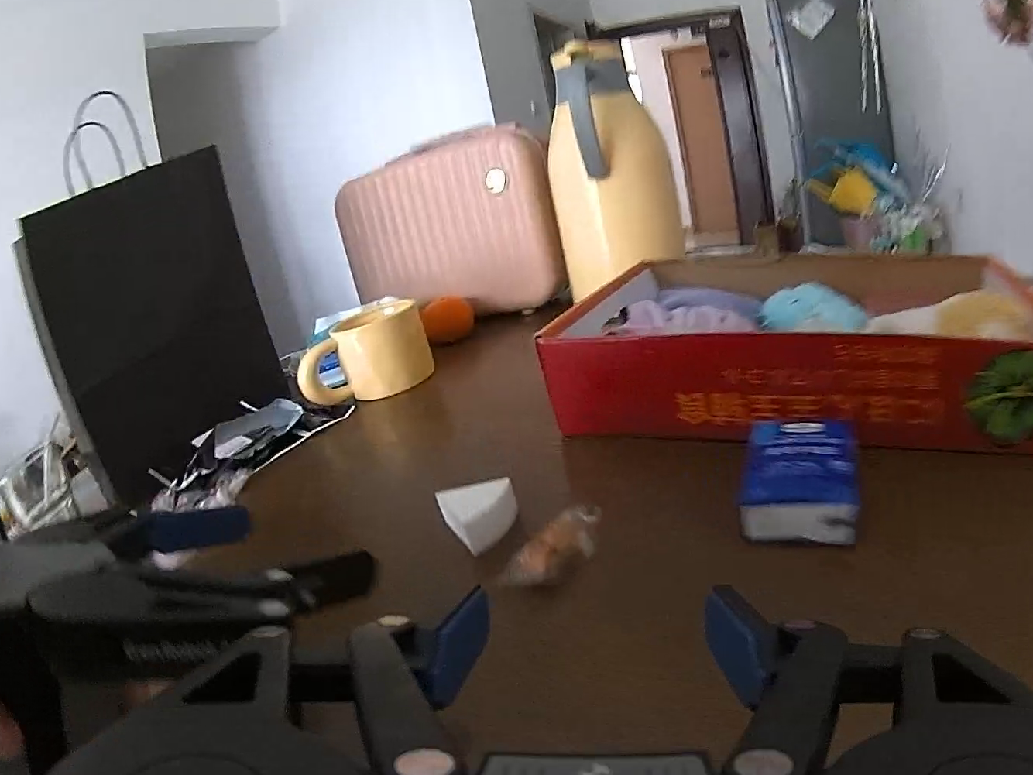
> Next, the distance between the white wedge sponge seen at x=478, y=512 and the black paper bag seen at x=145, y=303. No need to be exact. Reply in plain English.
467 millimetres
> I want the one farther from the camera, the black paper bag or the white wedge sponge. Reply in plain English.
It's the black paper bag.
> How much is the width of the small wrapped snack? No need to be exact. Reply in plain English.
My estimate is 23 millimetres.
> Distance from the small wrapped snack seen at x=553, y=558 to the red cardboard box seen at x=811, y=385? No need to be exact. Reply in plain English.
Approximately 167 millimetres.
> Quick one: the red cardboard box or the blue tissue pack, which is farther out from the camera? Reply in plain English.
The red cardboard box, I'd say.
